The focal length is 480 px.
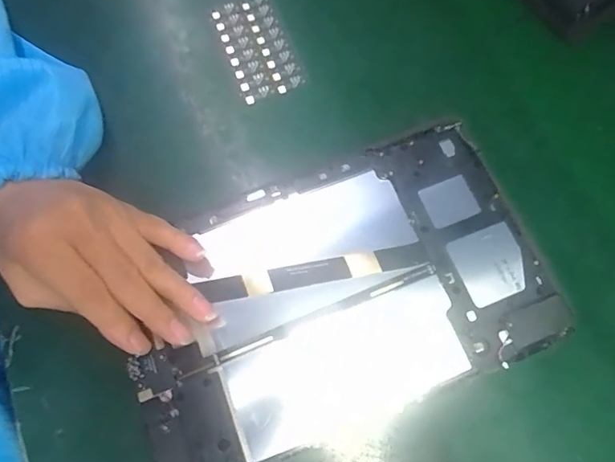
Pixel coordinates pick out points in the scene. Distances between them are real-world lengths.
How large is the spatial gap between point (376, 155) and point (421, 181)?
34mm

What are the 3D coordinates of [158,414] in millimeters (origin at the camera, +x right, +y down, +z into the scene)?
(-80, 98, 260)

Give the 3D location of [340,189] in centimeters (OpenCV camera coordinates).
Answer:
(3.0, -3.8, 43.1)

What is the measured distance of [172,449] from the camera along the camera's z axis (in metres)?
0.254

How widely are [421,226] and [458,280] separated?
0.039 m

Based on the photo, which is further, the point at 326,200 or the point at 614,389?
the point at 326,200

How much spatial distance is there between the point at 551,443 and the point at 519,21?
1.052 ft

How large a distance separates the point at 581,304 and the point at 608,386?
5.1 centimetres

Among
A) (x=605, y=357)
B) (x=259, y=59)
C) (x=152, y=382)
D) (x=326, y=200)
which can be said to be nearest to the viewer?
(x=152, y=382)

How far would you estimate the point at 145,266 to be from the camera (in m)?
0.266

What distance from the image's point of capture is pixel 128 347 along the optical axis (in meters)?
0.257

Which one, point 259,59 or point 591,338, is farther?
point 259,59

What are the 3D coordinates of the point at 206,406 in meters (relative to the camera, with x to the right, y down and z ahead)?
(-0.054, 0.095, 0.261)

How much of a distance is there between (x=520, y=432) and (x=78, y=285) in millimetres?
262

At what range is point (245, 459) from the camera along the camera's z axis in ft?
0.826

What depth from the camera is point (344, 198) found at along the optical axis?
0.432 metres

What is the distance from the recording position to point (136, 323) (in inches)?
10.24

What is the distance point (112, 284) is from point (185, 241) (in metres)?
0.045

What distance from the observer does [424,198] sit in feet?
0.974

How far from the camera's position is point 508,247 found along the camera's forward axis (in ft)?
0.940

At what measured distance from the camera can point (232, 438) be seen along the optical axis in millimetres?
256

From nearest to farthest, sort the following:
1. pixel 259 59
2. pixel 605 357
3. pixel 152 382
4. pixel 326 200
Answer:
pixel 152 382 → pixel 605 357 → pixel 259 59 → pixel 326 200
